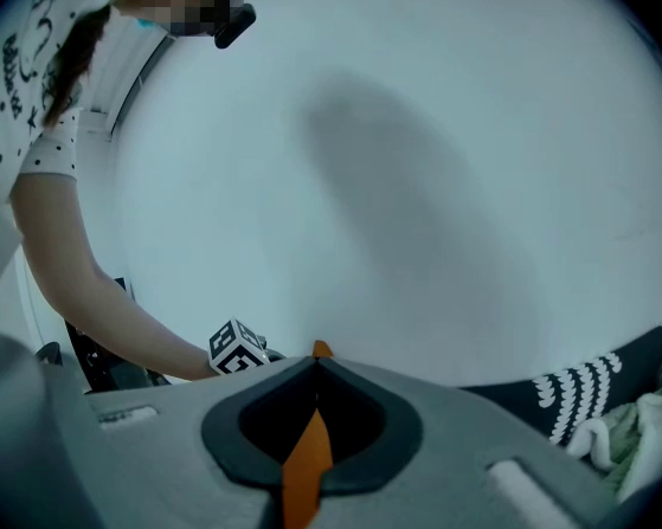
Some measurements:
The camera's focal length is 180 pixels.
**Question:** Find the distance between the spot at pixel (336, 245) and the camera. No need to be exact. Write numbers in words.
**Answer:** Thirty-four centimetres.

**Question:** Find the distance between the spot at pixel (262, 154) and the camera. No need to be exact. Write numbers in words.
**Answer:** Thirty-seven centimetres.

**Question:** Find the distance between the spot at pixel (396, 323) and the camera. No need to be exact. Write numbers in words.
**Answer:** Thirty-three centimetres.

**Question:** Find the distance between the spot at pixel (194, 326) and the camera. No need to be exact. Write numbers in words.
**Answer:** Fifty-seven centimetres.

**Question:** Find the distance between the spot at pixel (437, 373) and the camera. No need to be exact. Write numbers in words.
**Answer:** Thirty centimetres.

